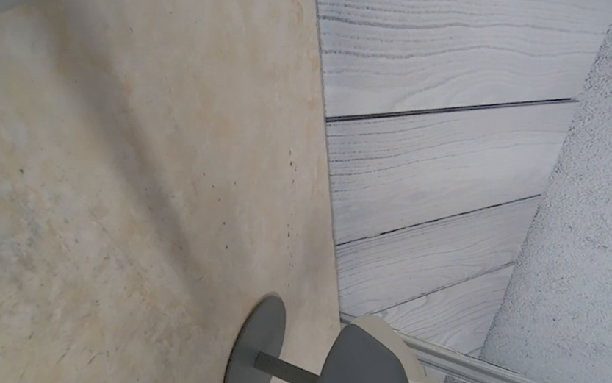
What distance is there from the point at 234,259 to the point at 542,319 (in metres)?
0.485

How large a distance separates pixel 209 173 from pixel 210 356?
6.75 inches

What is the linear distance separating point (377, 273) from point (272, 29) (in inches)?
17.18

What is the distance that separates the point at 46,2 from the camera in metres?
0.221

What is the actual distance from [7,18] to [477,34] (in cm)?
38.2

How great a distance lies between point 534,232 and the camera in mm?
602

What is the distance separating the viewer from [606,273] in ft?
1.955

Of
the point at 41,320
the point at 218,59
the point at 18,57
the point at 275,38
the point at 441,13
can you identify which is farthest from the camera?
the point at 441,13

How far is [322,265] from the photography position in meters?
0.716

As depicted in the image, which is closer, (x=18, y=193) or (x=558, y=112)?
(x=18, y=193)

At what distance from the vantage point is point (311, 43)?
19.45 inches

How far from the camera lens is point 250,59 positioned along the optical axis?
39.4 cm

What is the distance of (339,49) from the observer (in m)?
0.515

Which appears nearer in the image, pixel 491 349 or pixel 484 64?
pixel 484 64

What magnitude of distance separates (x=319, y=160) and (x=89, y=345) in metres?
0.364

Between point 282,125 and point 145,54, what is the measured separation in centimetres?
19.9

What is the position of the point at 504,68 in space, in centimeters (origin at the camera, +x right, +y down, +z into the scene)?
(18.2, -10.1, 48.2)

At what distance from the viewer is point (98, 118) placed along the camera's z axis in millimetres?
260

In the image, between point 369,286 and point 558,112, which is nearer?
point 558,112

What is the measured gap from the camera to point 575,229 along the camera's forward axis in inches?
22.78

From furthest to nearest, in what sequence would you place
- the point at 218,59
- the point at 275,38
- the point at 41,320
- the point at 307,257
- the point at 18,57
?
1. the point at 307,257
2. the point at 275,38
3. the point at 218,59
4. the point at 41,320
5. the point at 18,57

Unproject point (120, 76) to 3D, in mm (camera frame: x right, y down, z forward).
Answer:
(-98, -54, 270)

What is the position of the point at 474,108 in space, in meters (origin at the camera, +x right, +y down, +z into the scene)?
(0.170, -0.073, 0.521)
